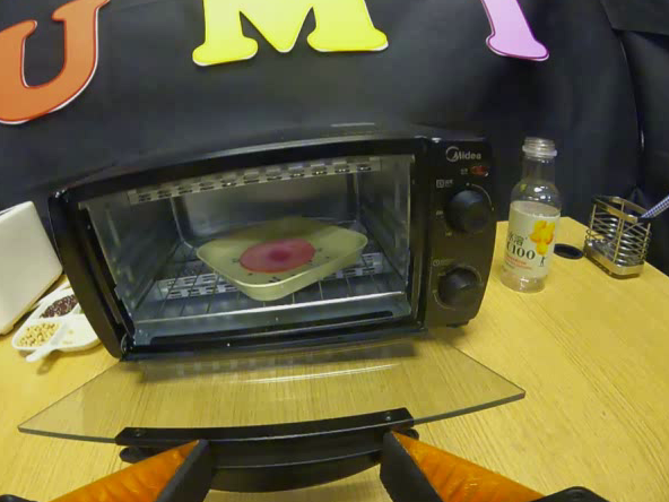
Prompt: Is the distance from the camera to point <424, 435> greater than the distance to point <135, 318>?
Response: no

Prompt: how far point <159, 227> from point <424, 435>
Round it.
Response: 35 cm

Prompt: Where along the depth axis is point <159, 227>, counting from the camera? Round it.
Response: 37 cm

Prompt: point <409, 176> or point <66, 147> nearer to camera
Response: point <409, 176>

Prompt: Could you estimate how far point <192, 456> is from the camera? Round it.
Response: 11 cm

